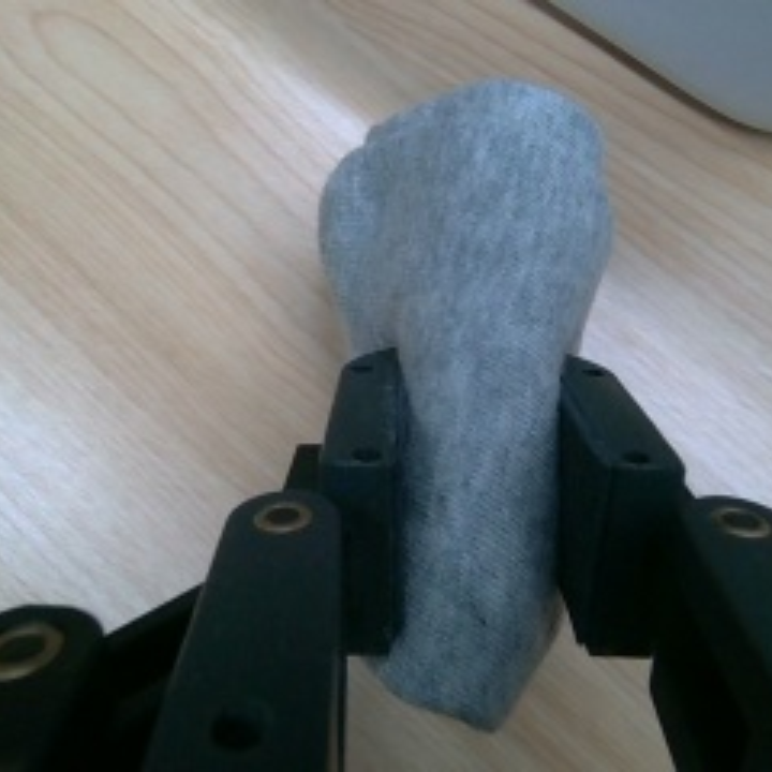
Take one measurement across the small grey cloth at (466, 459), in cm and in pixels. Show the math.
Real size ≈ 8.1 cm
Opposite edges: (466, 88), (466, 722)
Size in the image = 722 − 88 = 634 px
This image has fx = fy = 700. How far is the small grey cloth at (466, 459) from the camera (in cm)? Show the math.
Depth = focal length × real size ÷ size in the image = 700 × 8.1 ÷ 634 = 8.9 cm
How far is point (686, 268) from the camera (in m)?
0.146
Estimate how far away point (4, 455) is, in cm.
13.0
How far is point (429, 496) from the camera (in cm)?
8.6
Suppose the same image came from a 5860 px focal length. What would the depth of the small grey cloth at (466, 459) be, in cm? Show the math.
Depth = focal length × real size ÷ size in the image = 5860 × 8.1 ÷ 634 = 74.9 cm
